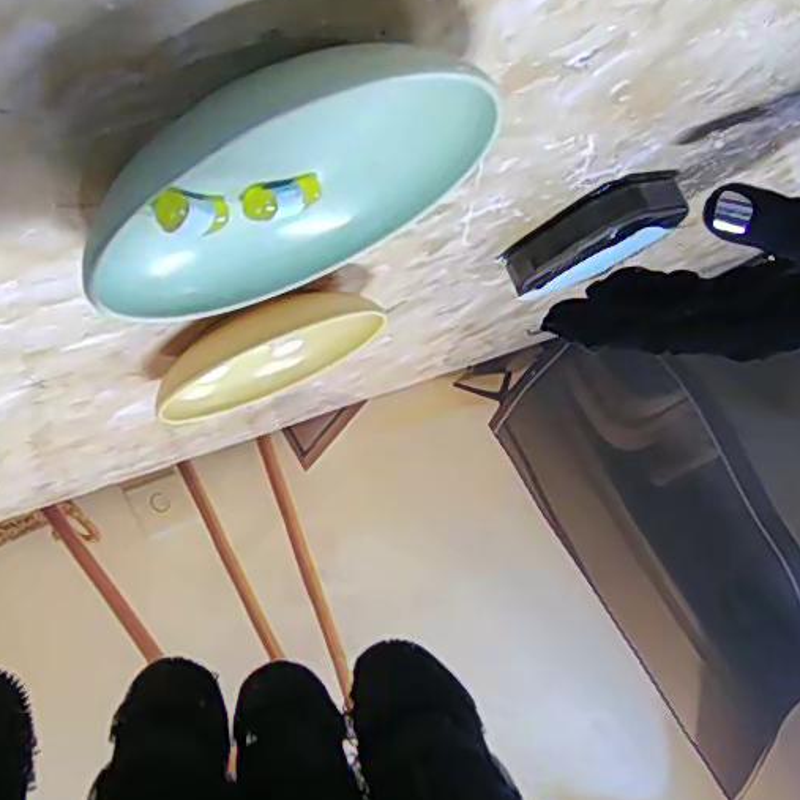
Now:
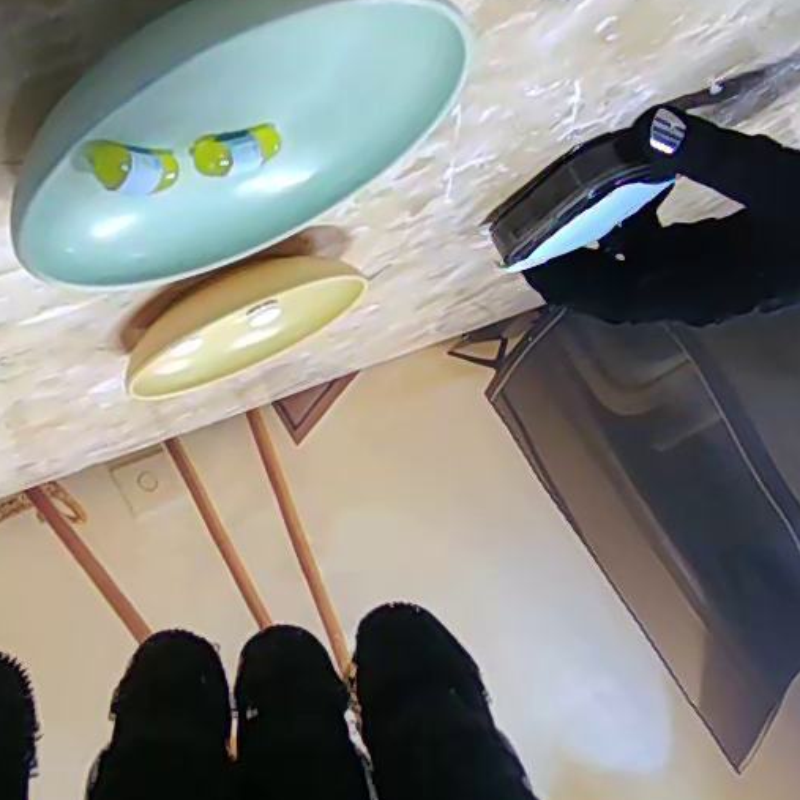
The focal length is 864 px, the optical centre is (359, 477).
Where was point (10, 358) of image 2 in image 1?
[49, 381]
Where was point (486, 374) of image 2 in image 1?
[490, 406]
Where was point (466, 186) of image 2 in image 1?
[482, 229]
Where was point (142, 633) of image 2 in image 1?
[148, 653]
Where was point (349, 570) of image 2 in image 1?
[353, 593]
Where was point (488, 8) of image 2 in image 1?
[514, 74]
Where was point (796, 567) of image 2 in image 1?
[790, 603]
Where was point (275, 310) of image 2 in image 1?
[297, 341]
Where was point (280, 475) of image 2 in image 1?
[288, 500]
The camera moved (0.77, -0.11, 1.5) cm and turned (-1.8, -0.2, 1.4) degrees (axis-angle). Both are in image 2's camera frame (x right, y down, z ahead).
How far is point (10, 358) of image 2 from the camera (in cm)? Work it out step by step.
Match in image 1: (49, 381)
Lens distortion: small
Without the rotation = (49, 381) rotated by (1.8, 0.2, -1.4) degrees = (49, 361)
Parallax in x = 49 - 10 = 39 px
Pixels from centre = 49 - 359 = -310 px
Depth = (focal length · move right - pixels from centre · move ahead) / parallax = (864 · 0.77 - (-310) · 1.5) / 39 = (665.28 - (-465)) / 39 = 1130.28 / 39 = 29.0 cm
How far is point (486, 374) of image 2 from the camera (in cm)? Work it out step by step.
Match in image 1: (490, 406)
Lens distortion: small
Without the rotation = (490, 406) rotated by (1.8, 0.2, -1.4) degrees = (491, 375)
Parallax in x = 491 - 486 = 5 px, too small to triangulate
Estimated depth ≈ 78.7 cm
